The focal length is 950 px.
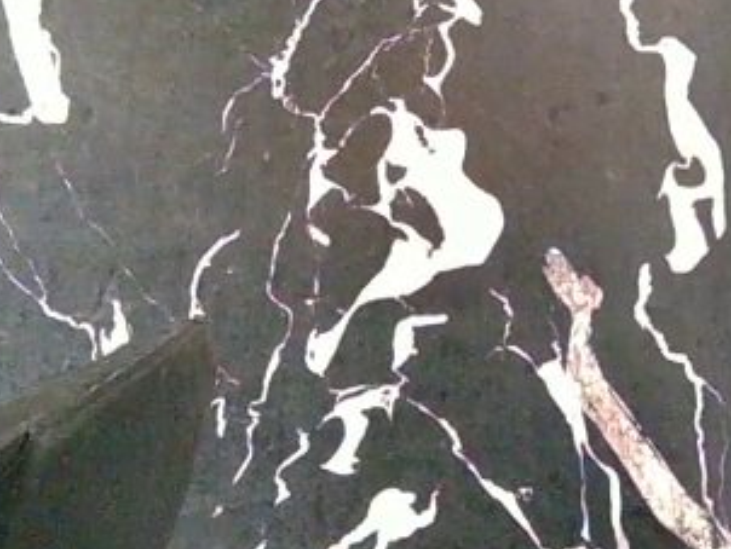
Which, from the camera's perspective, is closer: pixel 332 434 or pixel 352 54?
pixel 332 434

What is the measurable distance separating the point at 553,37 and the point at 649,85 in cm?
2.4

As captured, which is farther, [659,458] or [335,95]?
[335,95]

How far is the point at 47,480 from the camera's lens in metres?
0.101

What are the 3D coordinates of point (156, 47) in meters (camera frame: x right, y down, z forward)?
(-0.045, -0.050, 0.212)

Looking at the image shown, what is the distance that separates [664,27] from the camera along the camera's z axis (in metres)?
0.198

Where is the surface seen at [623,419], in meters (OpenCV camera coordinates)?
(0.049, 0.028, 0.177)

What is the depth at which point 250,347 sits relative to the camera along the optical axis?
19.1cm

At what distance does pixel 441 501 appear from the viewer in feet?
0.584

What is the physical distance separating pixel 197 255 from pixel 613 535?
3.84 inches

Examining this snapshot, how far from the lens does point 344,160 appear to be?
0.199 metres

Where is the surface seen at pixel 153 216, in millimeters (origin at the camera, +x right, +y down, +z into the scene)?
(-42, -12, 201)

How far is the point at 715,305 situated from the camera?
0.181 meters

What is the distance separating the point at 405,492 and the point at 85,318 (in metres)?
0.072

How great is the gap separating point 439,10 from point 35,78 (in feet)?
0.289

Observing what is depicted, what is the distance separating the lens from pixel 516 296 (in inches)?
7.34

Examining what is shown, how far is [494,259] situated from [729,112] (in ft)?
0.195

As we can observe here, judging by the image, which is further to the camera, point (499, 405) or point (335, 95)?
point (335, 95)

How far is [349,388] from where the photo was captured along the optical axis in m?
0.186

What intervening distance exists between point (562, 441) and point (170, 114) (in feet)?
0.347

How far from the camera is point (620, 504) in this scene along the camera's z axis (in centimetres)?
17.3
